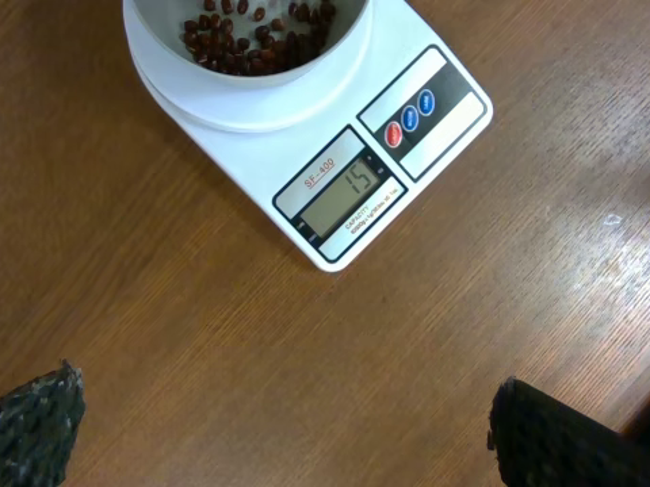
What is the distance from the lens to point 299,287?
0.944 ft

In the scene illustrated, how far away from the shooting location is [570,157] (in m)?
0.311

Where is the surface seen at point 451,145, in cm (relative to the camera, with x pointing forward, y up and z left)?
(28.5, 6.2, -8.0)

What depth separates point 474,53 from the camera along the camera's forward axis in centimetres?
30.5

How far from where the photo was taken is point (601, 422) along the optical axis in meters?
0.310

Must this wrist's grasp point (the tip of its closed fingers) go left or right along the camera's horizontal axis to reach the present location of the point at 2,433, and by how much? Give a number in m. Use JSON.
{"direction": "left", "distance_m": 0.044}

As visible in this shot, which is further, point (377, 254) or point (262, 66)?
point (377, 254)

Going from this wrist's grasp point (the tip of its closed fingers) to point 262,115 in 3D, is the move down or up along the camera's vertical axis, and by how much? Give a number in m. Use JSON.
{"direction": "up", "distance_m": 0.103}

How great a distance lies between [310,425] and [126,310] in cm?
14.1

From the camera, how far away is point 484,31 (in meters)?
0.306

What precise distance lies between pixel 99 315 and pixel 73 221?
0.208 ft

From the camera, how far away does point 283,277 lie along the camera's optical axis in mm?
286

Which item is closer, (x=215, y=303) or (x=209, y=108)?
(x=209, y=108)

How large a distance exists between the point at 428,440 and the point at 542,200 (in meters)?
0.178

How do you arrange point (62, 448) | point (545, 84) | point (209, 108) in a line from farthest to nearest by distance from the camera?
point (545, 84), point (209, 108), point (62, 448)

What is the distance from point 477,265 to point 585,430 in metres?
0.236

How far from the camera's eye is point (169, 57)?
0.212 meters

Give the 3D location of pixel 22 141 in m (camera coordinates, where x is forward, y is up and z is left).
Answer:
(0.269, 0.066, 0.196)

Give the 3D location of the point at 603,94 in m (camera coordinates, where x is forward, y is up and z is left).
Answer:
(0.315, 0.103, -0.191)

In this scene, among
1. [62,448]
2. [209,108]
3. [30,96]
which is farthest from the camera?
[30,96]

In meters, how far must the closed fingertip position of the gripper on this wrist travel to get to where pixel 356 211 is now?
0.191

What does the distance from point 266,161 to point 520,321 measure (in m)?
0.200

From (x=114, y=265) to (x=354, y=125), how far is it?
17.6 centimetres

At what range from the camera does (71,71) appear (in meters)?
0.273

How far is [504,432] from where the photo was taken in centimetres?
9.9

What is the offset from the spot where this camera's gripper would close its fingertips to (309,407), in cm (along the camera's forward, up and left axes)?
(19.2, -7.4, 0.3)

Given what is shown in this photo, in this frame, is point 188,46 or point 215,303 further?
point 215,303
